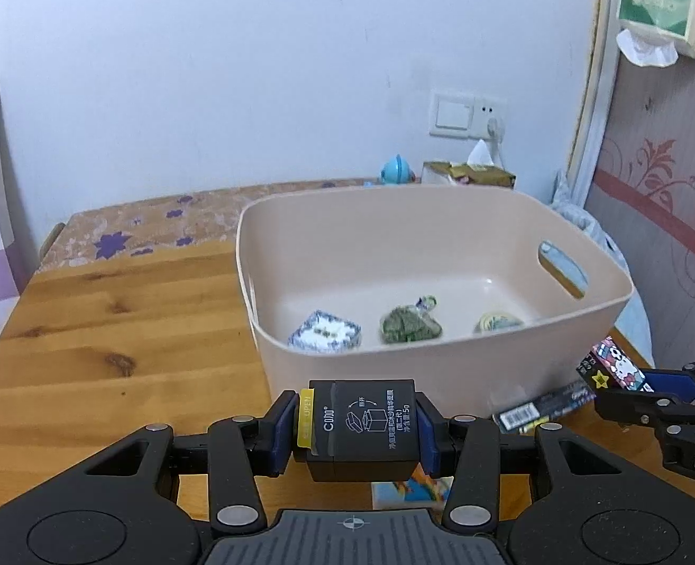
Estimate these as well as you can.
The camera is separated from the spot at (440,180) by 24.0 inches.
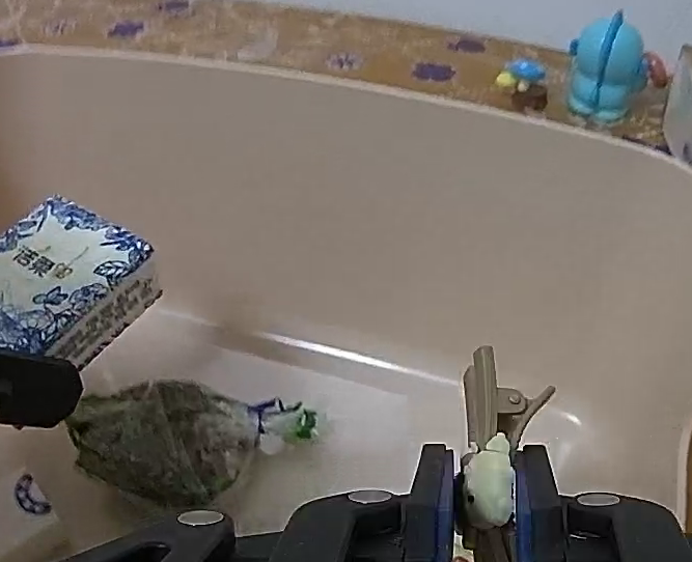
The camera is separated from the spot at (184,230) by 12.2 inches.
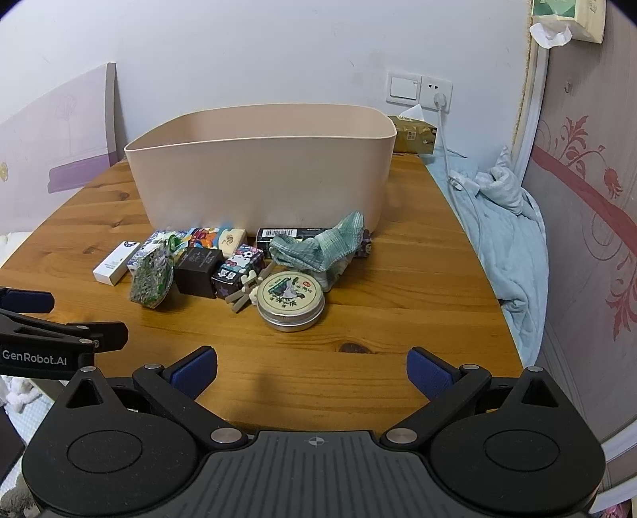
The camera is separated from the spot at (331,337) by 9.0 inches.
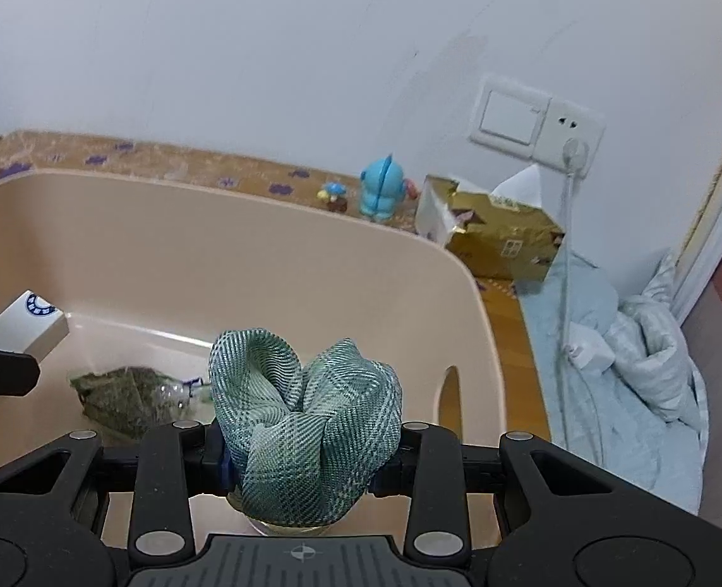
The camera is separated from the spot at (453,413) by 8.9 inches.
